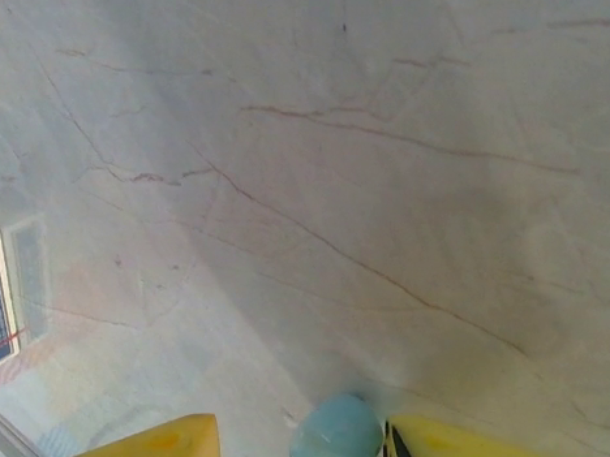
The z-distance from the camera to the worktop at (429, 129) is 6.5cm.
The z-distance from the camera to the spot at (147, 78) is 9.4cm.
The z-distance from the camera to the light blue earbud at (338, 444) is 9.1cm.
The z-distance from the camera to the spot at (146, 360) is 15.0cm.
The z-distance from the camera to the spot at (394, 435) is 8.0cm.
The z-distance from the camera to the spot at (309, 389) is 10.5cm.
